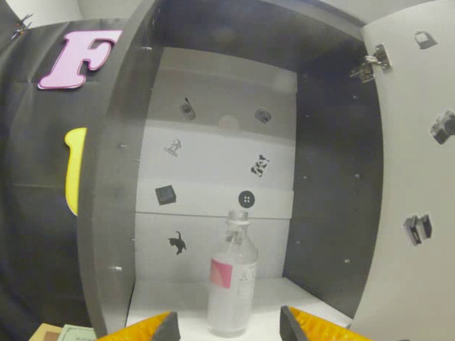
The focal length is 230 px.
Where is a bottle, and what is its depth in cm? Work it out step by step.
Pixel: (235, 254)
Edge pixels: (211, 270), (256, 275)
Apparent size = √((256 - 211)² + (275 - 270)²) = 45 px
Actual size ≈ 6.1 cm
Distance from the camera = focal length · actual size / apparent size = 230 · 6.1 / 45 = 31.2 cm
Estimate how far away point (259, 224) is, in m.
0.52
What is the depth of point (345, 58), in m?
0.34
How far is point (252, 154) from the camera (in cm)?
50.7
